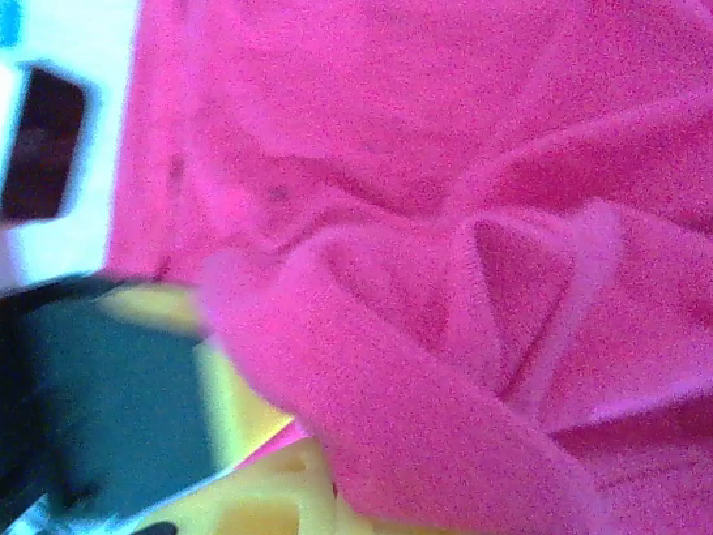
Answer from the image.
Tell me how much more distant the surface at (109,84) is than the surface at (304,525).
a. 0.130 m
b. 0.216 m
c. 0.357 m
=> c
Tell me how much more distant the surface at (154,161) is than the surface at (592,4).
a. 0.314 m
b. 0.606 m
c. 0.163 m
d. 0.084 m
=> c
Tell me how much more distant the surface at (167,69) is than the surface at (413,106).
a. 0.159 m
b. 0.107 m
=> b
